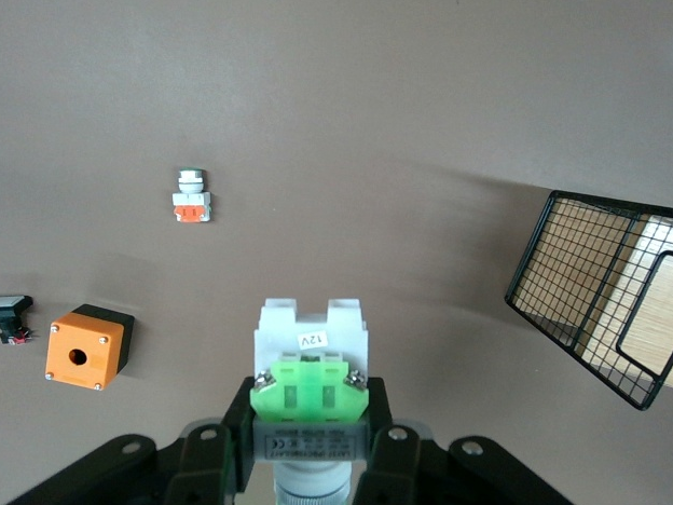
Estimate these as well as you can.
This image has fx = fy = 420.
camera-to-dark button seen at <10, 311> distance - 52.2 centimetres
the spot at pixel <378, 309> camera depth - 55.7 centimetres
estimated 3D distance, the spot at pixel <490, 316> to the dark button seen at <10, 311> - 61.9 centimetres
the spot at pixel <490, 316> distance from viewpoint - 56.1 centimetres
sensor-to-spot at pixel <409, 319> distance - 56.1 centimetres
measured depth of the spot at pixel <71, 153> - 50.7 centimetres
